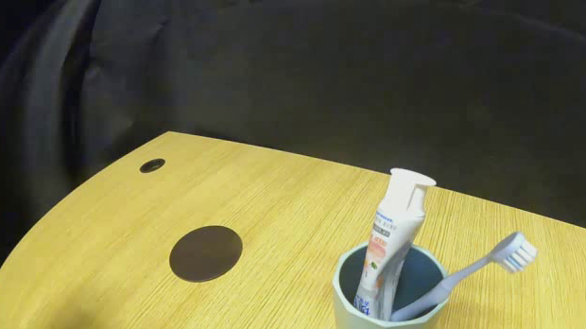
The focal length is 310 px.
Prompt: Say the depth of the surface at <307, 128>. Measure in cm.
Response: Looks like 51.3 centimeters.

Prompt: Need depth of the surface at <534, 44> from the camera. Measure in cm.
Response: Maybe 24.0 centimeters.

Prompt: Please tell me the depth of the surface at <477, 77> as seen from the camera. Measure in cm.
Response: That's 30.7 centimeters.

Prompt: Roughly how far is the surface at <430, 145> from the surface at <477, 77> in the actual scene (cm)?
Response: About 13.6 centimeters apart.

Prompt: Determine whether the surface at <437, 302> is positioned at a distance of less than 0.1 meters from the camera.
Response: No.

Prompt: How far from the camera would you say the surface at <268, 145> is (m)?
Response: Approximately 0.588 meters.

